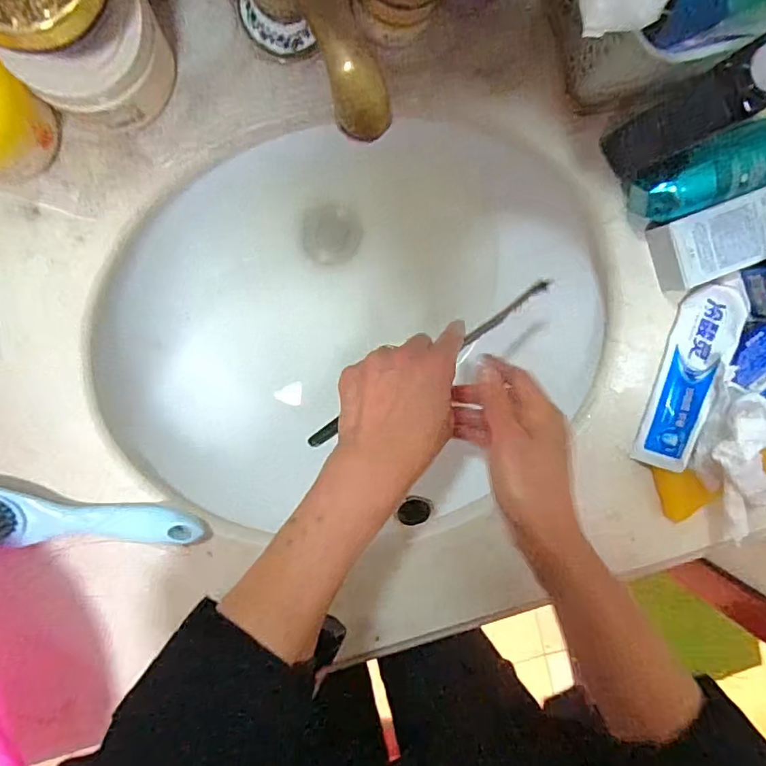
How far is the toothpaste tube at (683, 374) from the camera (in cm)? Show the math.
Edges: (725, 280), (657, 467)
Actual span ≈ 15.9 cm
Apparent span = sqrt((725 - 657)^2 + (467 - 280)^2) = 199 px
Focal length ≈ 520 px
Depth = focal length * actual span / apparent span = 520 * 15.9 / 199 = 41.5 cm
